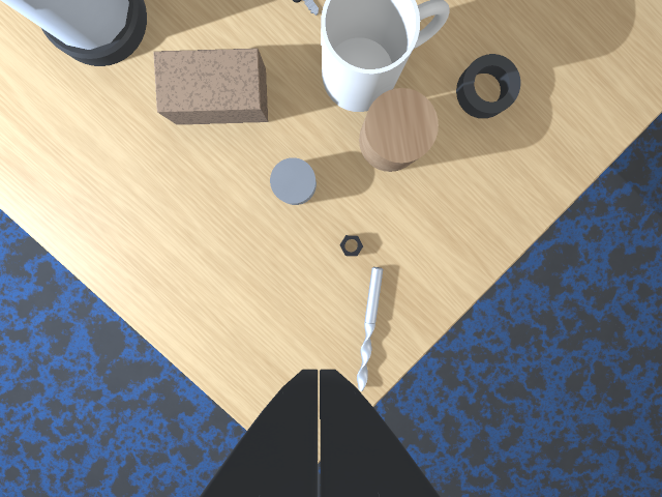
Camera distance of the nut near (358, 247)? approximately 374 millimeters
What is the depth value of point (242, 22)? approximately 369 millimeters
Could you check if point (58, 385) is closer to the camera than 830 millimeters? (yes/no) no
